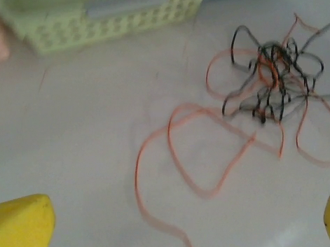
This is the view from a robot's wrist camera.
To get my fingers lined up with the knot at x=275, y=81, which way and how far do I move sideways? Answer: Around 106 mm to the right.
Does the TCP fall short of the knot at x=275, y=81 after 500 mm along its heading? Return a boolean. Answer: false
